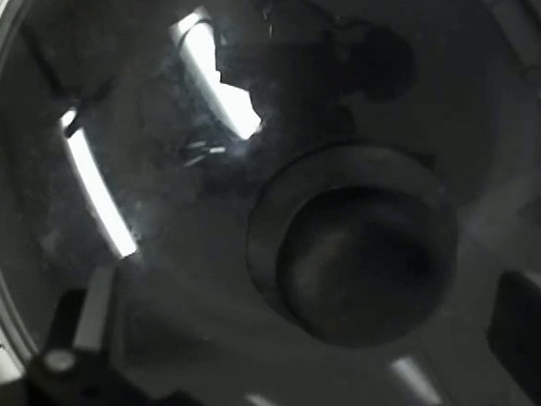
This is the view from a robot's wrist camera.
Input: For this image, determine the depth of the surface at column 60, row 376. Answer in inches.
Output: 4.2 inches
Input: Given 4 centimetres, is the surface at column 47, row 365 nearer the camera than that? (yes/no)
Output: No
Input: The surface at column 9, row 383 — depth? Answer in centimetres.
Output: 11.0 centimetres
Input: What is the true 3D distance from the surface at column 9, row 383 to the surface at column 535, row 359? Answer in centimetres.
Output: 10.8 centimetres
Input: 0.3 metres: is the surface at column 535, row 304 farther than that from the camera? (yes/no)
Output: No
